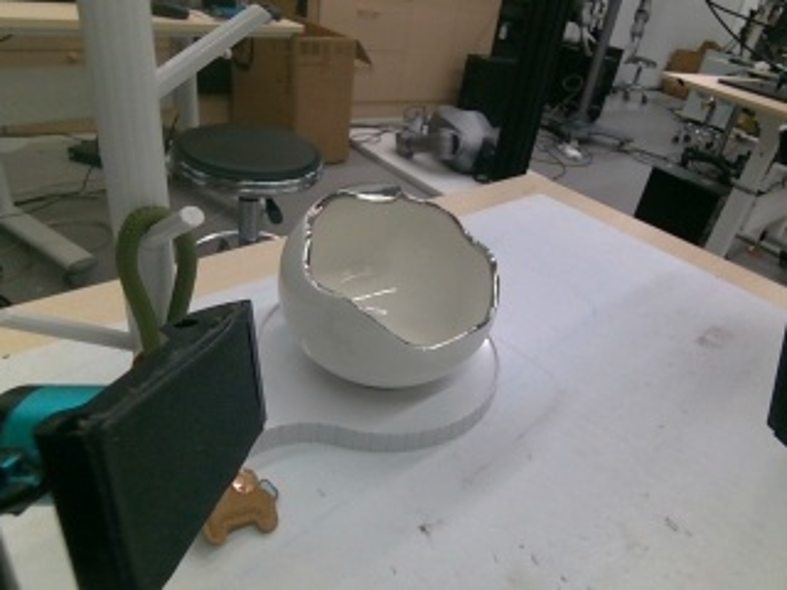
Q: How broad is the white egg-shaped bowl?
A: 133 millimetres
Q: Can you tell how far the white egg-shaped bowl is from the camera?
A: 371 millimetres
